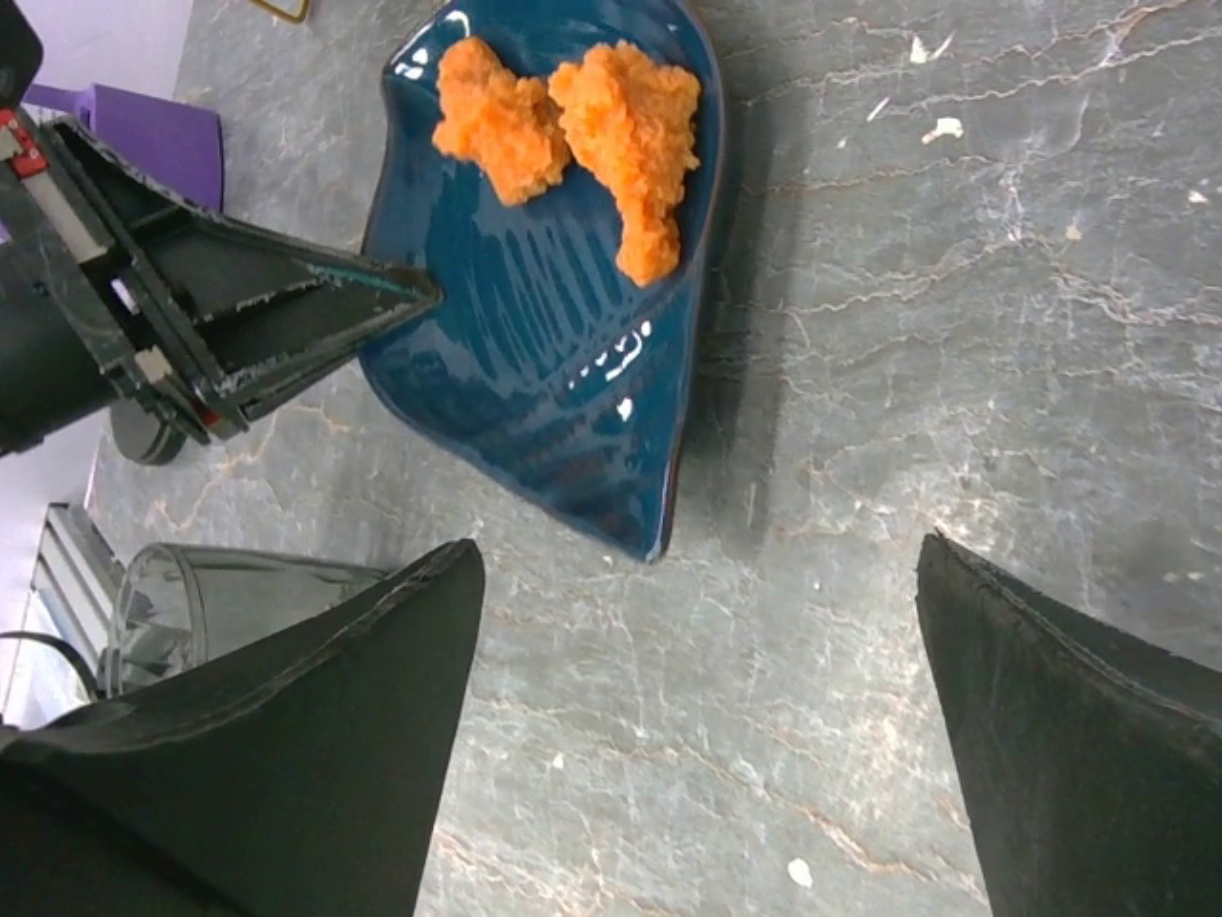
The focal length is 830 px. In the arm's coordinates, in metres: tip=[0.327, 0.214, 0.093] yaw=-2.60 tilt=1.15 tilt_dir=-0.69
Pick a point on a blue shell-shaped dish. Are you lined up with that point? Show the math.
Blue shell-shaped dish: pixel (537, 377)
Spot straight below the gripper: (893, 564)
Gap right in the picture ≈ -0.115 m
Gap up in the picture ≈ 0.065 m
Picture right, in the arm's axes = (cos(yaw), sin(yaw)) = (cos(-2.60), sin(-2.60)) = (-0.857, -0.516)
Picture up, in the arm's axes = (-sin(yaw), cos(yaw)) = (0.516, -0.857)
Move = gap right · picture right + gap up · picture up = -0.115 · (-0.857, -0.516) + 0.065 · (0.516, -0.857) = (0.132, 0.004) m
New position = tip + move = (0.327, 0.214) + (0.132, 0.004) = (0.459, 0.218) m
Length of the move = √(0.132² + 0.004²) = 0.132 m
Lined up (within 0.02 m)? 0.132 ≥ 0.02, so no
